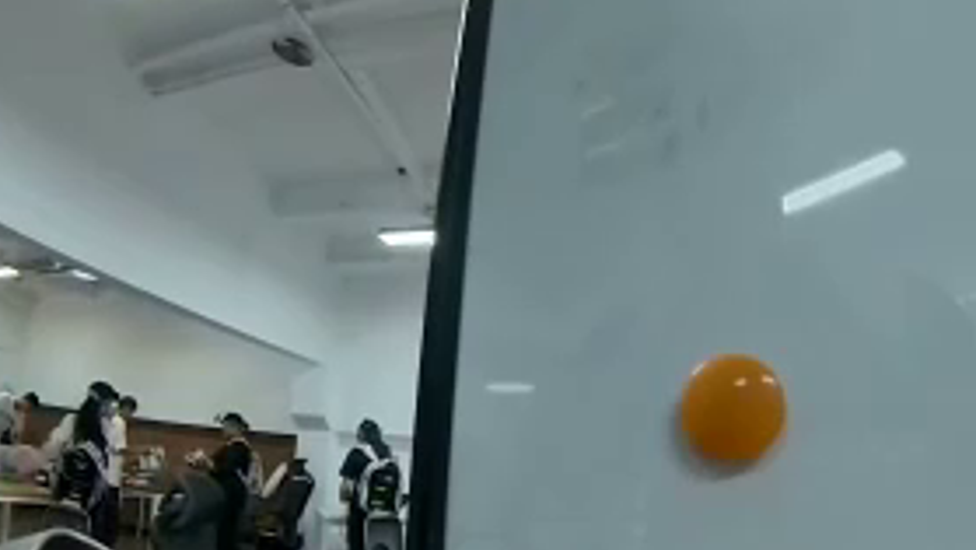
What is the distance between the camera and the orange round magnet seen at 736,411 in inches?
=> About 5.9 inches.
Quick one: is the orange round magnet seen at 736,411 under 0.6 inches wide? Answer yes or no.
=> No.
